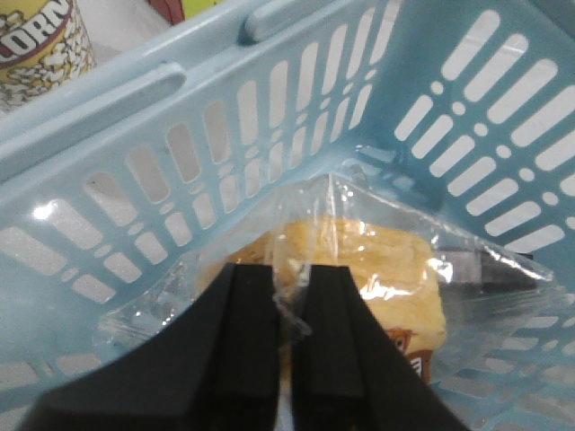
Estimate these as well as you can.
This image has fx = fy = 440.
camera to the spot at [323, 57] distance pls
228 millimeters
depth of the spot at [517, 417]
203 millimeters
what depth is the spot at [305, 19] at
198 millimeters
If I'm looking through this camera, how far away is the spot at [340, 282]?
109 millimeters
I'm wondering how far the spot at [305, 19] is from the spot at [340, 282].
135 millimeters
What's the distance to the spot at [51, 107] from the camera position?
147 millimeters
